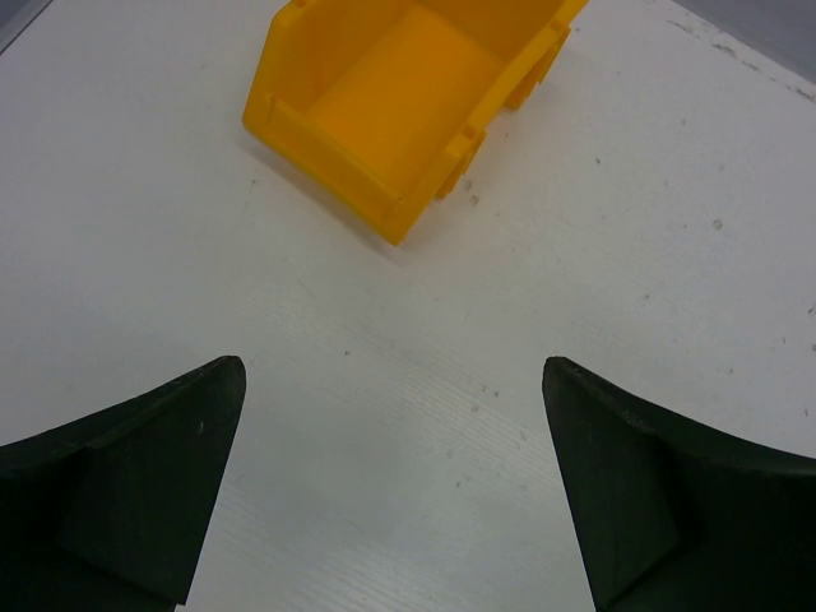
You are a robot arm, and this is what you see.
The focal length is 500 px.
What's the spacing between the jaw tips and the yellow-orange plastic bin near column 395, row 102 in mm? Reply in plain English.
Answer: About 253 millimetres straight-line.
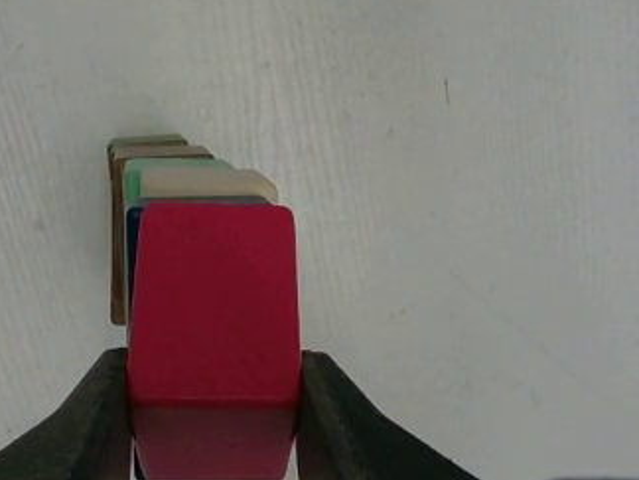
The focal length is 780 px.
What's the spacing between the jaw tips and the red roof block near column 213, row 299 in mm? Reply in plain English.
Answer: About 14 millimetres straight-line.
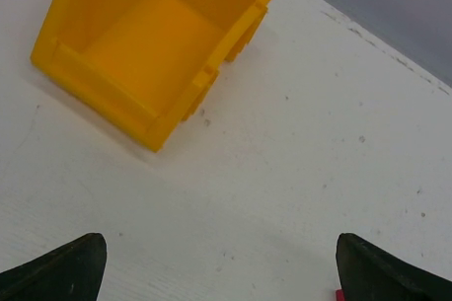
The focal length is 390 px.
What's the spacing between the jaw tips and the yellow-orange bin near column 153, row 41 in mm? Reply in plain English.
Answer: About 290 millimetres straight-line.
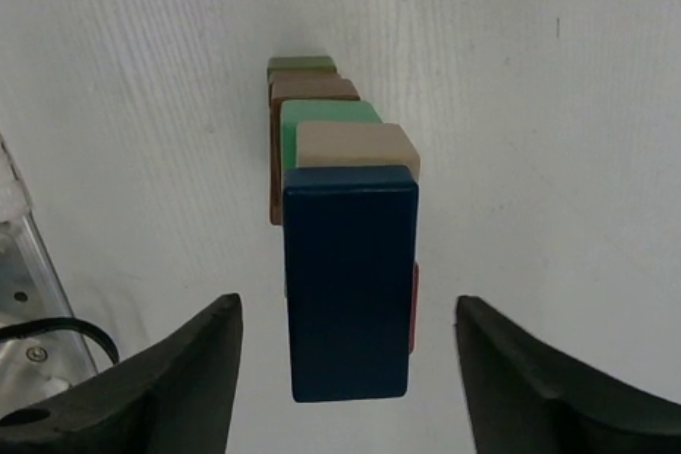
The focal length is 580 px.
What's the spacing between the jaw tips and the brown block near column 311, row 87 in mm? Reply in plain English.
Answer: About 93 millimetres straight-line.
